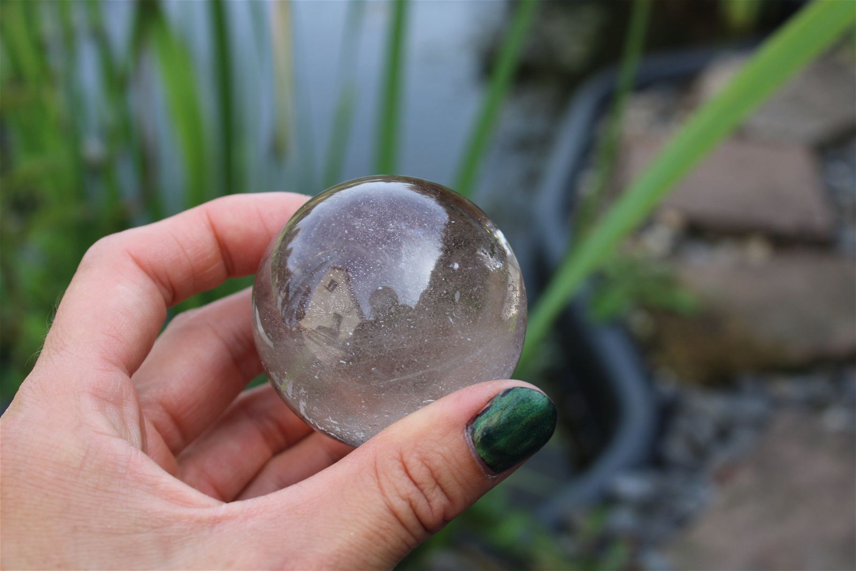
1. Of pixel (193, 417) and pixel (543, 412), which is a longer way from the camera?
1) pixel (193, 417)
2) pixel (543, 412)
1
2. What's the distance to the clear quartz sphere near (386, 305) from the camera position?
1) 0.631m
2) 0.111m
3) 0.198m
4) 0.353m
3
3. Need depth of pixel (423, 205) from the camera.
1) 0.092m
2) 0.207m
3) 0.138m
2
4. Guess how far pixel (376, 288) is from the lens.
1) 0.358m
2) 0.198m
2
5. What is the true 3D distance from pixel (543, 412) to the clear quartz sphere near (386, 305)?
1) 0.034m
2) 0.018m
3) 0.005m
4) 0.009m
1
